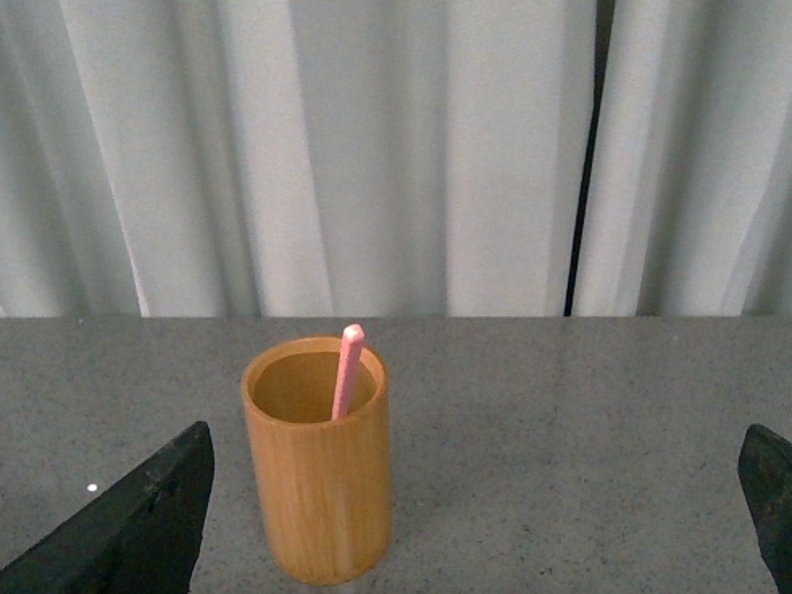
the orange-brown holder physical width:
0.076 m
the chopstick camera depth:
0.288 m
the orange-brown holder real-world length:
0.151 m
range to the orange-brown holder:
0.342 m
